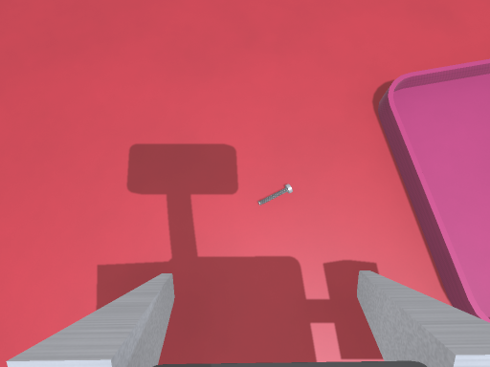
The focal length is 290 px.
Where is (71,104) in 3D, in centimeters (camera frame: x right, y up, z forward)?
(-12.5, 5.8, 21.0)

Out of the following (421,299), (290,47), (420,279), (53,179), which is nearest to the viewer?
(421,299)

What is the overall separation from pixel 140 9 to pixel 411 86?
8.57 inches

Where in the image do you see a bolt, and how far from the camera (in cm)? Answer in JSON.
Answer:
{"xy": [277, 194], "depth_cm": 18.0}

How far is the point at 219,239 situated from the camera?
0.577 ft

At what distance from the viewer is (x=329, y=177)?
0.187 m

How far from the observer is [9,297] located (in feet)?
0.551

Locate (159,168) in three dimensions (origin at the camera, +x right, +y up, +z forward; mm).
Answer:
(-56, 10, 192)

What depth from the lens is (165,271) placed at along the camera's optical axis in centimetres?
17.0

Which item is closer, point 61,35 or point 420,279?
point 420,279

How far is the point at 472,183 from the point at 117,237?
221mm

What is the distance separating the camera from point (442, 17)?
227 millimetres

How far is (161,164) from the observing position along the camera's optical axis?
0.193m

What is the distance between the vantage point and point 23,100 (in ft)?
0.695

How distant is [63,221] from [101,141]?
0.057 metres

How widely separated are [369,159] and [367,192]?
23mm

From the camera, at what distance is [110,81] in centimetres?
21.5

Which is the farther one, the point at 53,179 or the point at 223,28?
the point at 223,28
